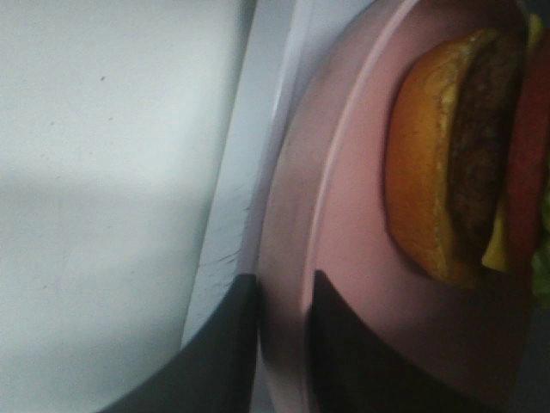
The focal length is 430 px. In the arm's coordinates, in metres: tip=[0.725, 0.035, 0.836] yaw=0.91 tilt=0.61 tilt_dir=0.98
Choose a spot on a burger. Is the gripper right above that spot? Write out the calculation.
Burger: at (447, 163)
Going straight down, the gripper lands at: (157, 210)
Gap right in the picture ≈ 0.066 m
Gap up in the picture ≈ 0.032 m
Picture right, in the arm's axes = (cos(yaw), sin(yaw)) = (cos(0.91), sin(0.91)) = (0.614, 0.790)
Picture up, in the arm's axes = (-sin(yaw), cos(yaw)) = (-0.790, 0.614)
Move = gap right × picture right + gap up × picture up = 0.066 × (0.614, 0.790) + 0.032 × (-0.790, 0.614) = (0.015, 0.072) m
New position = tip + move = (0.725, 0.035) + (0.015, 0.072) = (0.740, 0.107) m
Distance to move = √(0.015² + 0.072²) = 0.074 m
Lined up (within 0.02 m)? 0.074 ≥ 0.02, so no
